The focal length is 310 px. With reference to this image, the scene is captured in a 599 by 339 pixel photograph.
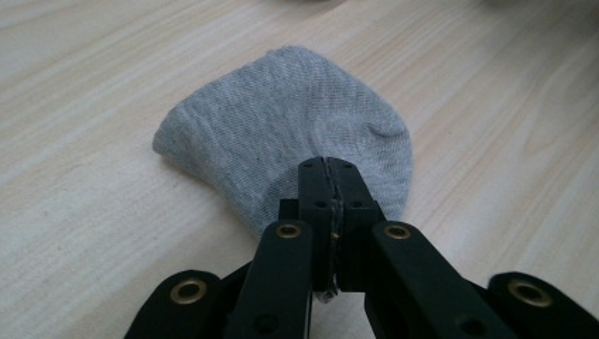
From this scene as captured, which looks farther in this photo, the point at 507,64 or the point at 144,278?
the point at 507,64

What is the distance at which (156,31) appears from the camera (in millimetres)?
137

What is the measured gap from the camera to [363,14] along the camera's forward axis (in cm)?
16.2

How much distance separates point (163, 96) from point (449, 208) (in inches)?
4.94

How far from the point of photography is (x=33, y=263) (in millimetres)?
95

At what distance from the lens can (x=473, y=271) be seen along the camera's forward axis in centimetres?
11.6

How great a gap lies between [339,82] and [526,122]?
11.0 centimetres

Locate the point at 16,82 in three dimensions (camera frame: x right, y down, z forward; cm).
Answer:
(-10.9, -3.3, 11.7)

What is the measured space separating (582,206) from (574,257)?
2.6 centimetres

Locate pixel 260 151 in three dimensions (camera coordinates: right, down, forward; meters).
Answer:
(-0.011, -0.005, 0.090)

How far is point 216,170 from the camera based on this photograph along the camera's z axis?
8.5 cm

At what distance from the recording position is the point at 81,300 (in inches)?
3.66

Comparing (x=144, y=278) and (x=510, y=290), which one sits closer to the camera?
(x=510, y=290)

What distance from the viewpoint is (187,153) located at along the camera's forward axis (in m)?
0.091

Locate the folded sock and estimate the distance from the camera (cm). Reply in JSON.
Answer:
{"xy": [295, 113], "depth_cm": 9.6}

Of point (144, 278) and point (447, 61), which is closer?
point (144, 278)

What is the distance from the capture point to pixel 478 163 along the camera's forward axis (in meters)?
0.136

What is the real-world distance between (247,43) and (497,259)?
14.1 cm
